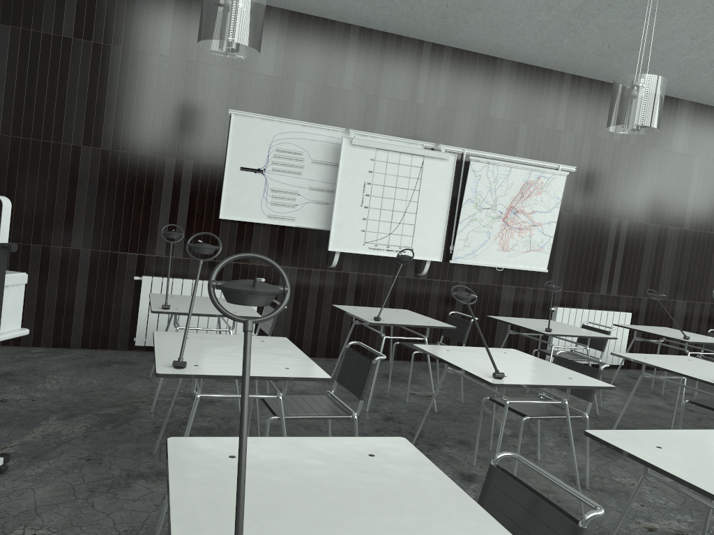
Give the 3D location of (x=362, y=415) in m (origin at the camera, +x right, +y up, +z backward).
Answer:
(0.04, -1.04, -4.35)

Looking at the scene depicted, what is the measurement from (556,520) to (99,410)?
3.17 meters

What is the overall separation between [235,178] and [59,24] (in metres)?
1.90

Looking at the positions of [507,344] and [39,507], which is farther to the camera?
[507,344]

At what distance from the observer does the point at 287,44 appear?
579 centimetres

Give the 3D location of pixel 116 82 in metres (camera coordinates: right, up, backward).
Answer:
(-2.07, 1.60, -5.33)

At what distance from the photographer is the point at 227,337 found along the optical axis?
3.21m

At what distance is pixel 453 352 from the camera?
3.48 meters

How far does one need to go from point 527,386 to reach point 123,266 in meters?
3.90

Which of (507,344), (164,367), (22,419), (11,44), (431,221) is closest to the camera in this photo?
(164,367)

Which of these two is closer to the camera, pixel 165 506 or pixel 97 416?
pixel 165 506

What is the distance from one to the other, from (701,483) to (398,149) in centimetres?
455

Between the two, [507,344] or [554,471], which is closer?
[554,471]

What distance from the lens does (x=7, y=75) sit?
16.6 ft

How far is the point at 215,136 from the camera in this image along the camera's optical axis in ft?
18.4

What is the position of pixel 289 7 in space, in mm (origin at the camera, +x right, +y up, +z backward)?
(-626, 2422, -5750)

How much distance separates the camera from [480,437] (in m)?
4.13

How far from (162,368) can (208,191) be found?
135 inches

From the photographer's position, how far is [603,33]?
6073 millimetres

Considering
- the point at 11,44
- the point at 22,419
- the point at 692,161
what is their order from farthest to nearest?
the point at 692,161 → the point at 11,44 → the point at 22,419

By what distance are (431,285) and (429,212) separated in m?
0.81

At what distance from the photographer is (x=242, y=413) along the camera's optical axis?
105 cm

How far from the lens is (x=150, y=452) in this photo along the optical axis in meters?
3.27
